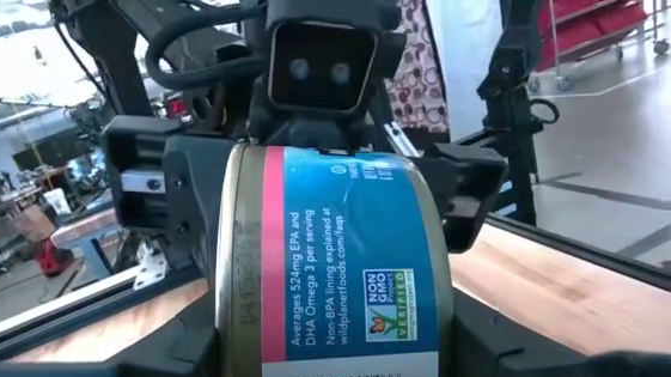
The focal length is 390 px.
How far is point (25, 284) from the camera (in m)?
4.054
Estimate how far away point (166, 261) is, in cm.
61.6
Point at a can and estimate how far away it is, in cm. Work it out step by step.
Pixel: (334, 291)
Edges: (215, 287), (451, 287)
Size in the image = 451 - 215 = 236 px
True size ≈ 4.5 cm
Distance = focal length × true size / size in the image = 390 × 4.5 / 236 = 7.4 cm
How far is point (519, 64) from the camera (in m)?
0.608
